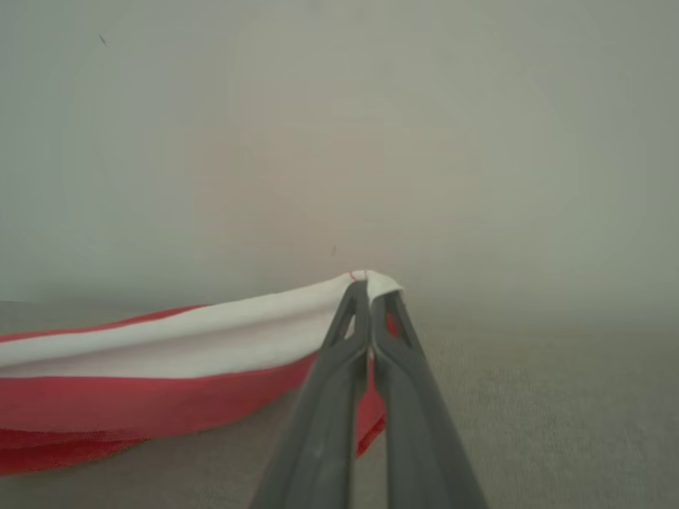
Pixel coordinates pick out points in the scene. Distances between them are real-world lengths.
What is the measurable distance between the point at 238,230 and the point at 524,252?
0.321 m

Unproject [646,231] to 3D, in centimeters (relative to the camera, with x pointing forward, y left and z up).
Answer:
(29.8, -27.9, 2.3)

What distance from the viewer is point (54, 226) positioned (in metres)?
0.554

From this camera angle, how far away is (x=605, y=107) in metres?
0.270

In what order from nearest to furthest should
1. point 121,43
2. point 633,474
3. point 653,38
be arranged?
1. point 633,474
2. point 653,38
3. point 121,43

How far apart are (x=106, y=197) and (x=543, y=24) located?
1.659ft

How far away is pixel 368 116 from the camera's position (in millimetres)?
337

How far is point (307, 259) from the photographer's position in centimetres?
43.9

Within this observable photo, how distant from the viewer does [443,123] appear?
12.51 inches

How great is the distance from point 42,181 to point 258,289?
1.032ft

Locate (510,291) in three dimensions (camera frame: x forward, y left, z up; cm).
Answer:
(37.1, -18.4, -3.9)

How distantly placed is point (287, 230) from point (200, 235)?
0.391 feet

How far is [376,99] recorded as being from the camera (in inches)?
12.93

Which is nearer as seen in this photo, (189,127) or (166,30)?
(166,30)

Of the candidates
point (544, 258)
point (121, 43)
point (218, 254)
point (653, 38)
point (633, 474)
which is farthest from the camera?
point (218, 254)

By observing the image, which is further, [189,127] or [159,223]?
[159,223]

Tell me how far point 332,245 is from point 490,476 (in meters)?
0.278

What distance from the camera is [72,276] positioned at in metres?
0.597

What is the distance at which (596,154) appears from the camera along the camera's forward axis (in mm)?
287

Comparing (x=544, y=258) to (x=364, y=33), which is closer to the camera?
(x=364, y=33)

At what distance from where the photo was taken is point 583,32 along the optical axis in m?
0.255

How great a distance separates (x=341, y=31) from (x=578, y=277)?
1.035 ft

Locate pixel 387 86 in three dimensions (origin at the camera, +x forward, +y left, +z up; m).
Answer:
(0.320, -0.042, 0.145)
